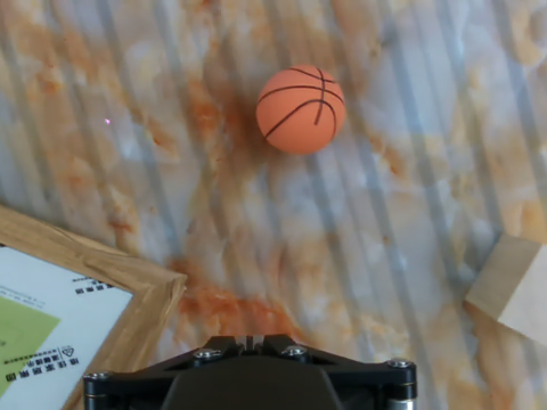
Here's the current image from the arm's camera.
Tell me the distance between the surface at (x=111, y=116) and the surface at (x=419, y=292).
a) 19.6 inches
b) 10.6 inches
-> b
Can you tell how far the surface at (x=111, y=116) is from the camera?
a) 15.2 inches
b) 26.4 inches
-> a
What's the z-distance of the surface at (x=375, y=24) from the camera?
a) 7.9 inches
b) 53.7 inches
c) 28.4 inches
d) 15.0 inches
-> d
Depth of the surface at (x=419, y=292) from the viewer?
a) 29.2 inches
b) 15.5 inches
c) 4.4 inches
d) 8.2 inches
-> b
Determine whether the surface at (x=136, y=156) is located at a distance greater than 30 inches from the camera.
a) No
b) Yes
-> a
How far away from the viewer does the surface at (x=411, y=186) sit?
a) 15.3 inches
b) 5.0 inches
c) 8.8 inches
d) 26.7 inches
-> a
Between the surface at (x=411, y=186) and the surface at (x=124, y=81), what's the distance?
a) 16.6 inches
b) 9.0 inches
c) 4.9 inches
-> b
